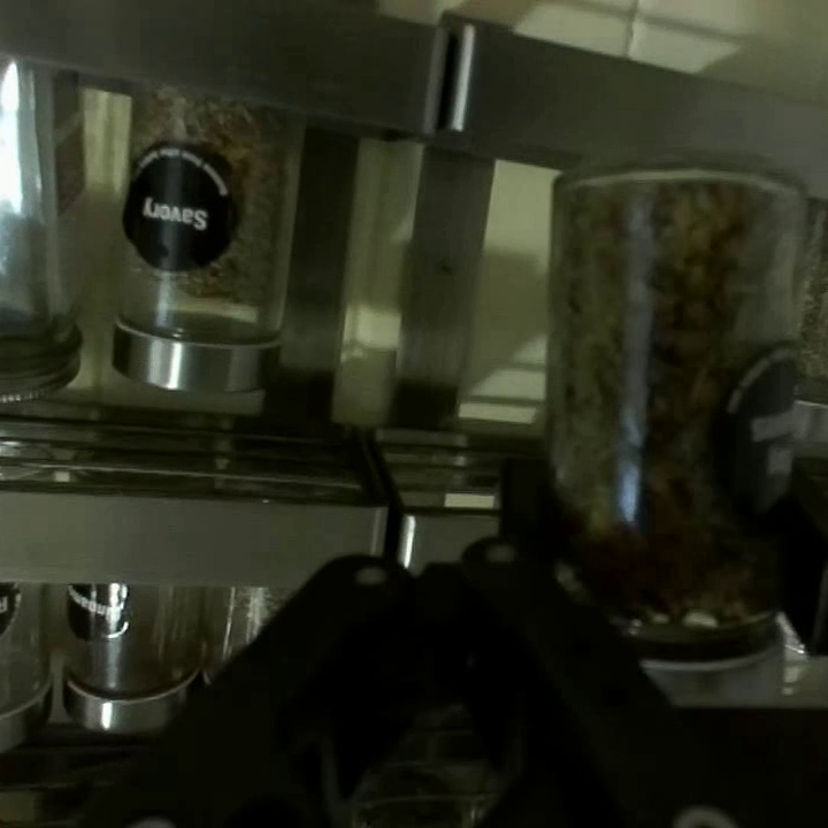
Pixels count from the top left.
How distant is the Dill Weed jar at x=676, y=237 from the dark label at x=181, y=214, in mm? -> 134 mm.
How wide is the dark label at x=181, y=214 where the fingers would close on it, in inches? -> 1.1 in.
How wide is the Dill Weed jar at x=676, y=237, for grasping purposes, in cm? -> 4.2 cm.
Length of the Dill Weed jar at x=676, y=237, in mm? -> 80 mm.
